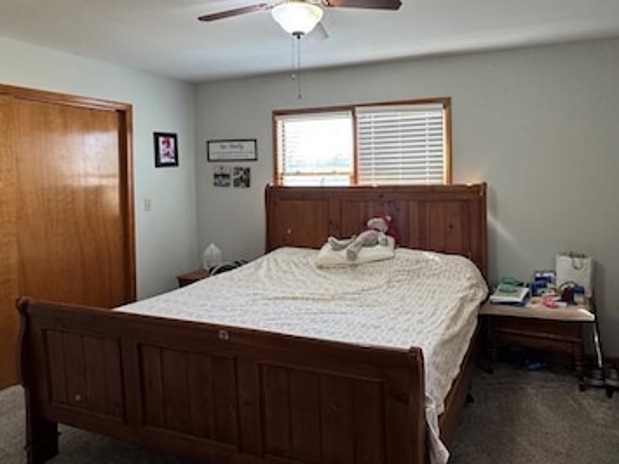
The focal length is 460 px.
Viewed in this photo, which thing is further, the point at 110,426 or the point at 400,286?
the point at 400,286

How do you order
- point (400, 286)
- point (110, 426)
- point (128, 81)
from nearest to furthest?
point (110, 426) < point (400, 286) < point (128, 81)

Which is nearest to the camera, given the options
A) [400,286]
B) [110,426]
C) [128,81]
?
[110,426]

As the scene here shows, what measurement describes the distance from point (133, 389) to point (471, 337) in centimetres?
189

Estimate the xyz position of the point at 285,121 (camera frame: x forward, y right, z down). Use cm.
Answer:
(445, -21, -111)

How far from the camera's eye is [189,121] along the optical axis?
490 centimetres

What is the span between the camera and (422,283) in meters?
3.16

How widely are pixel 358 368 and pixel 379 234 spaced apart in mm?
2045

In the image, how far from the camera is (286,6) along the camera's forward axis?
6.46ft

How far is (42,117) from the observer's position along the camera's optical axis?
364 cm

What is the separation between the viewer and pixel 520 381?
3148mm

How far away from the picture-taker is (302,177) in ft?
14.6

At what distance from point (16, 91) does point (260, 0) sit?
6.73 feet

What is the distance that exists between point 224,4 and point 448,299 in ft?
7.15

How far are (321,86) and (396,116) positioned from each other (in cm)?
80

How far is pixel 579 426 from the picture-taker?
8.43 ft

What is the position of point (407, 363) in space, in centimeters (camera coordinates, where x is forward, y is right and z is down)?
(166, 36, 46)

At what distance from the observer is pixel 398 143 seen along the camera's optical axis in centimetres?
390

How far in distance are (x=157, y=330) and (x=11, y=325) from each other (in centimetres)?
202

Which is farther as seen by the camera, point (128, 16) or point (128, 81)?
point (128, 81)

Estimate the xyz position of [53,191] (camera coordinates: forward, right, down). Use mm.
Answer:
(3780, -1928, -350)

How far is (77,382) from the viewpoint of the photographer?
2.52 m

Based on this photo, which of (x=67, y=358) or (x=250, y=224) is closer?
(x=67, y=358)
